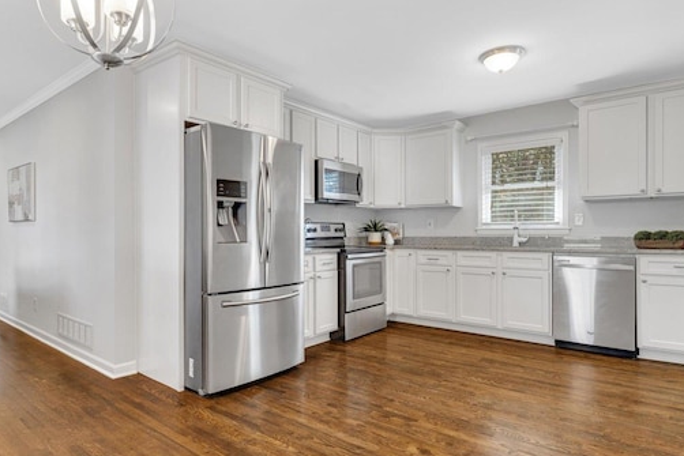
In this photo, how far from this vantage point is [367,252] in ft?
15.5

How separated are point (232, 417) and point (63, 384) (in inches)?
56.1

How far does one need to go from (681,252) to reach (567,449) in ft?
7.85

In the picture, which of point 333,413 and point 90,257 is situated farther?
point 90,257

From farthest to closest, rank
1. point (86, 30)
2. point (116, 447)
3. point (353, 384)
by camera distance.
point (353, 384), point (116, 447), point (86, 30)

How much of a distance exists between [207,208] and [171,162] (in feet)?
1.65

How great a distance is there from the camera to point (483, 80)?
3997 millimetres

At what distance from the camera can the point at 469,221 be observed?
17.4 ft

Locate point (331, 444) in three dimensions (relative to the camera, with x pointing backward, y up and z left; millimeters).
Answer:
(-2214, -1131, 59)

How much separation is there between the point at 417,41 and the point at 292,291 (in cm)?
208

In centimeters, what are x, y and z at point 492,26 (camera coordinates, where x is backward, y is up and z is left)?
(-295, 134, -99)

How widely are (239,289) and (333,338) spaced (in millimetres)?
1771

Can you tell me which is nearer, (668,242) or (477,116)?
(668,242)

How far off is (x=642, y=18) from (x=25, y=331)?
6.13m

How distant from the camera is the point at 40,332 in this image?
413cm

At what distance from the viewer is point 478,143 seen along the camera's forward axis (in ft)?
17.2

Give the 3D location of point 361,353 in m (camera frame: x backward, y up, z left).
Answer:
(-3.97, -1.17, -0.17)

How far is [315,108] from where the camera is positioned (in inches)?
184

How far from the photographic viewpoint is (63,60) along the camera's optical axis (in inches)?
126

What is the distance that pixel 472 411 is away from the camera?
2.69 m

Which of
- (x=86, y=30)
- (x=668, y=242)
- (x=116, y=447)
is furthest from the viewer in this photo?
(x=668, y=242)

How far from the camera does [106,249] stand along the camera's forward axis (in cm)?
318

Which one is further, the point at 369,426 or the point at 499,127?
the point at 499,127
